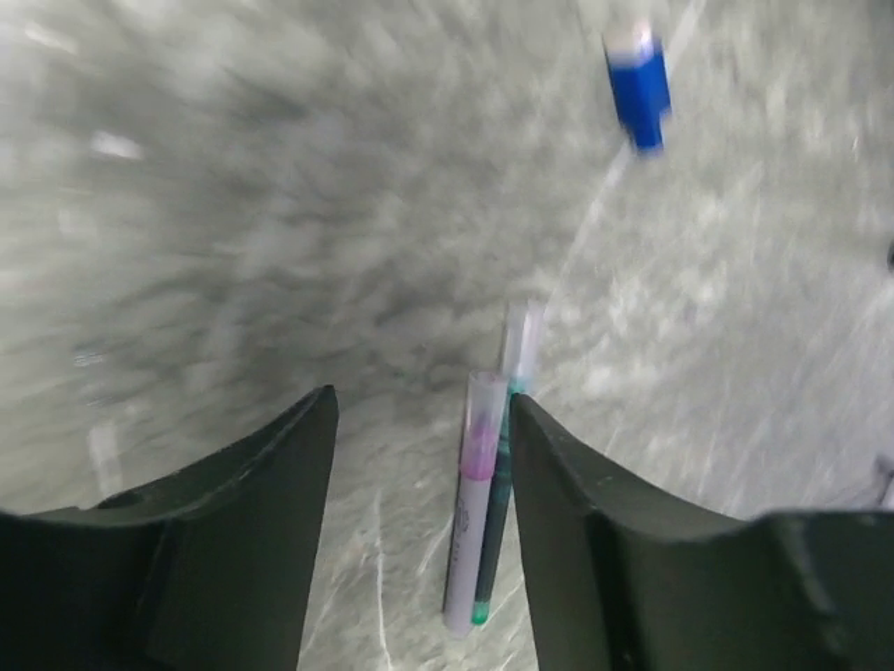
Which side of the dark green pen at <491, 537>, right or left as the camera sees it, would you poke so that it slides farther from the short blue cap at <637, 84>?

right

Which side of the photo, top or bottom, should a crop start from so that the short blue cap at <637, 84> disappears before the dark green pen at <491, 537>?

top

Is the dark green pen at <491, 537>'s pixel column index in the image lower than the short blue cap at <637, 84>'s?

yes

Which is nearer to bumping into the top border of the picture: the dark green pen at <491, 537> or the short blue cap at <637, 84>?

the short blue cap

